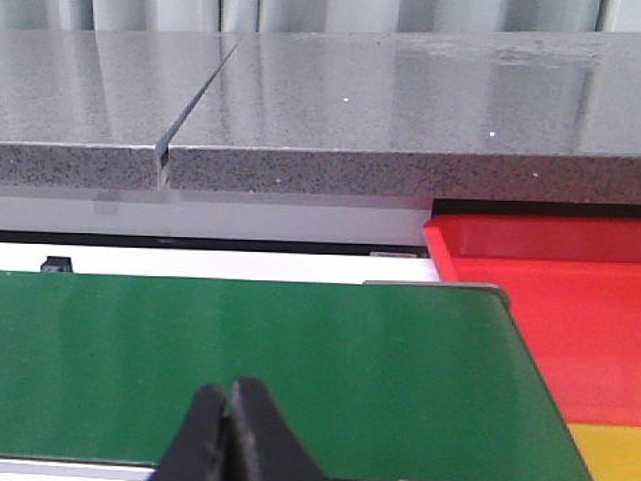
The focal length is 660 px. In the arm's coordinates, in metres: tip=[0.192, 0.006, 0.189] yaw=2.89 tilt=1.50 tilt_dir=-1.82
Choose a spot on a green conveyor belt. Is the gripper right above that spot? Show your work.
Green conveyor belt: at (396, 381)
Going straight down, the gripper lands: below the picture
Error right in the picture ≈ 0.071 m
Error up in the picture ≈ 0.158 m
Picture right, in the arm's axes = (cos(yaw), sin(yaw)) = (cos(2.89), sin(2.89)) = (-0.969, 0.249)
Picture up, in the arm's axes = (-sin(yaw), cos(yaw)) = (-0.249, -0.969)
Move = error right × picture right + error up × picture up = 0.071 × (-0.969, 0.249) + 0.158 × (-0.249, -0.969) = (-0.108, -0.135) m
Goal = tip + move = (0.192, 0.006) + (-0.108, -0.135) = (0.084, -0.129) m
Distance to move = √((-0.108)² + (-0.135)²) = 0.173 m
Lined up (within 0.02 m)? 0.173 ≥ 0.02, so no
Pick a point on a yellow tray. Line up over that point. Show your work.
Yellow tray: at (621, 456)
Going straight down, the gripper lands: below the picture
Error right in the picture ≈ 0.186 m
Error up in the picture ≈ 0.165 m
Picture right, in the arm's axes = (cos(yaw), sin(yaw)) = (cos(2.89), sin(2.89)) = (-0.969, 0.249)
Picture up, in the arm's axes = (-sin(yaw), cos(yaw)) = (-0.249, -0.969)
Move = error right × picture right + error up × picture up = 0.186 × (-0.969, 0.249) + 0.165 × (-0.249, -0.969) = (-0.221, -0.114) m
Goal = tip + move = (0.192, 0.006) + (-0.221, -0.114) = (-0.029, -0.108) m
Distance to move = √((-0.221)² + (-0.114)²) = 0.249 m
Already lined up (within 0.02 m)? 0.249 ≥ 0.02, so no
